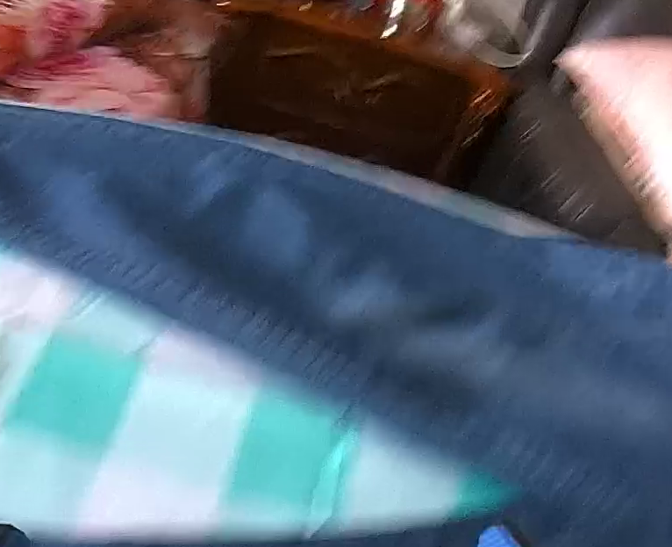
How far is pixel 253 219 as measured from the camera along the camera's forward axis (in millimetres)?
362

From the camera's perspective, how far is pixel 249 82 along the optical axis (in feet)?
3.217

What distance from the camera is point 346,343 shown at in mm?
296

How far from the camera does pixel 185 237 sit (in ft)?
1.083

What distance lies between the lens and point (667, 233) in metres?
0.676

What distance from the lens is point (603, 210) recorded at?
66.0 cm

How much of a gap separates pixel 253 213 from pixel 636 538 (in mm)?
314

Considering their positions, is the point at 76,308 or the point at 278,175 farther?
the point at 278,175

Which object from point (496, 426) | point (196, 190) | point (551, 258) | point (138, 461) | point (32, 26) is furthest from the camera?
point (32, 26)

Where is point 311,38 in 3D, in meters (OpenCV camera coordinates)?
(-0.031, -0.432, 0.930)

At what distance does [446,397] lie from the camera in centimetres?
28.5

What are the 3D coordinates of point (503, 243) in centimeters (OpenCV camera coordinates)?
(13.6, -2.8, 42.9)

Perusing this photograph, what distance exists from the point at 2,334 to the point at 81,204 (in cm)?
11.2

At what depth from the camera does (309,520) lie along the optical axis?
0.748 feet

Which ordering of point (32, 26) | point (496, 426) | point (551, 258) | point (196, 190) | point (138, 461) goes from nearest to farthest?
point (138, 461) → point (496, 426) → point (196, 190) → point (551, 258) → point (32, 26)

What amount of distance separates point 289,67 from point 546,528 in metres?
0.899

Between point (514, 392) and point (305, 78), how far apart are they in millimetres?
808

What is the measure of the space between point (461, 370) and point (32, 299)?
25.5cm

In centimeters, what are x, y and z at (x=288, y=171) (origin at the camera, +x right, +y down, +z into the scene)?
(-3.5, -7.9, 41.6)

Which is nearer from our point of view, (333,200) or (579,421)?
(579,421)

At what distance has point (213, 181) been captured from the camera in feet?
1.270

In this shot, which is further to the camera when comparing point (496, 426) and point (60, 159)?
point (60, 159)

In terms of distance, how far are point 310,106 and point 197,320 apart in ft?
2.597
